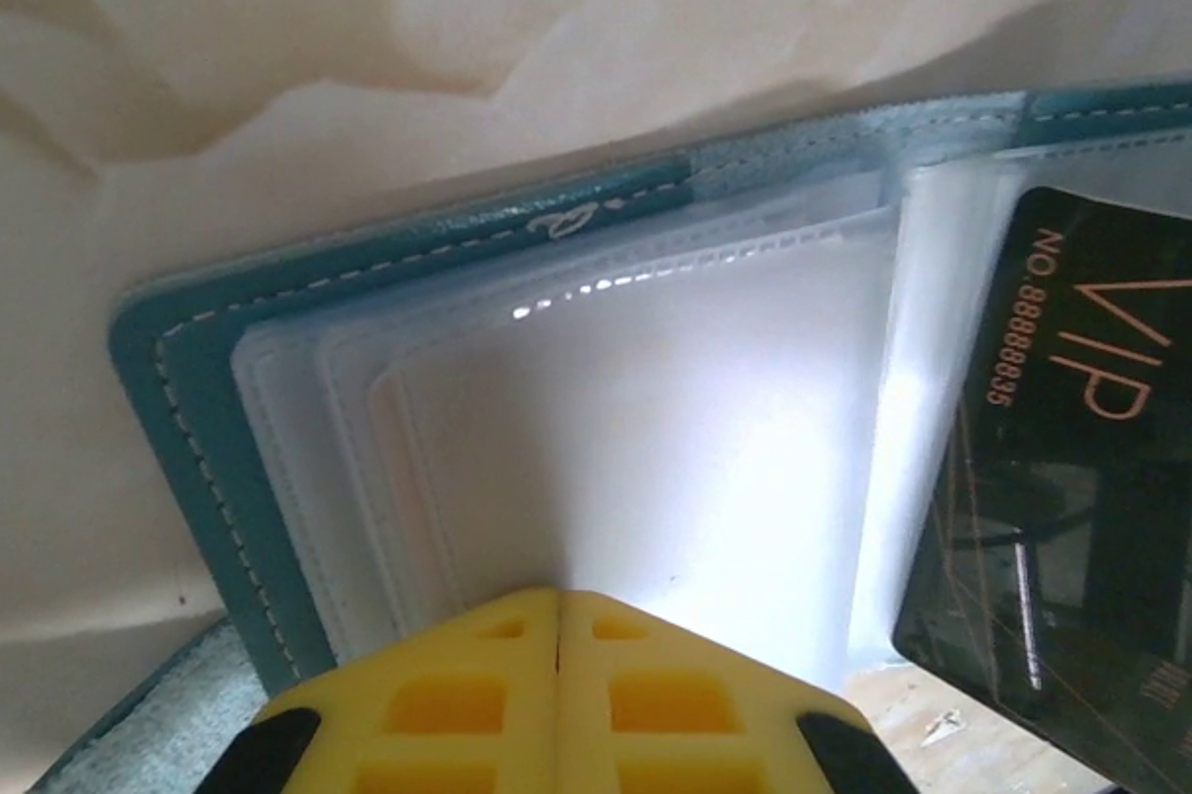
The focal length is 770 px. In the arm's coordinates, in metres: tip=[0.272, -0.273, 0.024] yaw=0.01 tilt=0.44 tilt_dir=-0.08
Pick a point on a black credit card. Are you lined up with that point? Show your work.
Black credit card: at (1049, 581)
Where the gripper would land: (522, 568)
Offset right in the picture ≈ 0.063 m
Offset up in the picture ≈ -0.001 m
Picture right, in the arm's axes = (cos(yaw), sin(yaw)) = (cos(0.01), sin(0.01)) = (1.000, 0.010)
Picture up, in the arm's axes = (-sin(yaw), cos(yaw)) = (-0.010, 1.000)
Move = offset right × picture right + offset up × picture up = 0.063 × (1.000, 0.010) + (-0.001) × (-0.010, 1.000) = (0.063, 0.000) m
Goal = tip + move = (0.272, -0.273) + (0.063, 0.000) = (0.335, -0.273) m
Length of the move = √(0.063² + 0.000²) = 0.063 m
Lined up (within 0.02 m)? 0.063 ≥ 0.02, so no
